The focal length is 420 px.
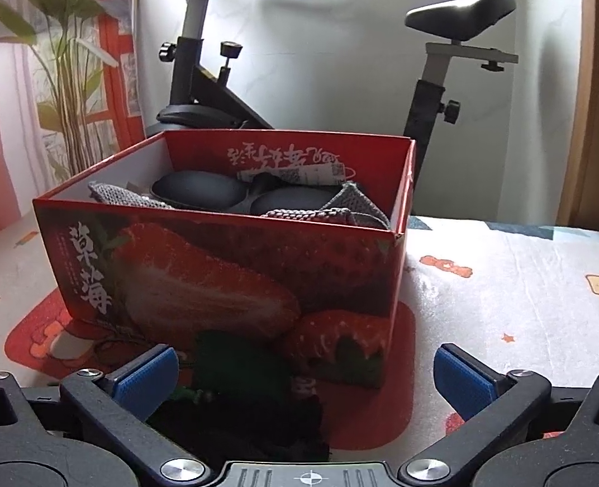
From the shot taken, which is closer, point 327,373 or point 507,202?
point 327,373

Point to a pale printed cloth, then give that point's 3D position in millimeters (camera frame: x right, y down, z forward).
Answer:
(550, 284), at (270, 43, 391)

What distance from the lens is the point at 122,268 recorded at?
12.05 inches

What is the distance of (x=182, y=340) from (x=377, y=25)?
40.91 inches

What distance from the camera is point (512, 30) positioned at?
915 mm

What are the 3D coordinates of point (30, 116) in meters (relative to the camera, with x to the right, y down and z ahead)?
(-0.475, -0.224, 0.600)

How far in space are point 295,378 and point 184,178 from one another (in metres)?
0.25

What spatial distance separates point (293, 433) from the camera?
234mm

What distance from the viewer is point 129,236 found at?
28.8cm

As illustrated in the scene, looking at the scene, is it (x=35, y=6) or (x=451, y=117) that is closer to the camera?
(x=35, y=6)

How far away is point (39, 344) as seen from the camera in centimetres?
33.6

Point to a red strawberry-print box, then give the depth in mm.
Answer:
(226, 273), 274 mm

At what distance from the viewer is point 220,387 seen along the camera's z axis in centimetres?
24.8

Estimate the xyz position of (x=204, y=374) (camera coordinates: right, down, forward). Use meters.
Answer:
(-0.062, 0.085, 0.257)

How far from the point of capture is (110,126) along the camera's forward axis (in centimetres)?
80.1

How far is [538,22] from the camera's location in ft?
2.33

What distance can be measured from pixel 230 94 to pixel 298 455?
899 mm

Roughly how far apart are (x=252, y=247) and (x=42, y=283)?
0.33 m

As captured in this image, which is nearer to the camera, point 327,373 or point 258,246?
point 258,246
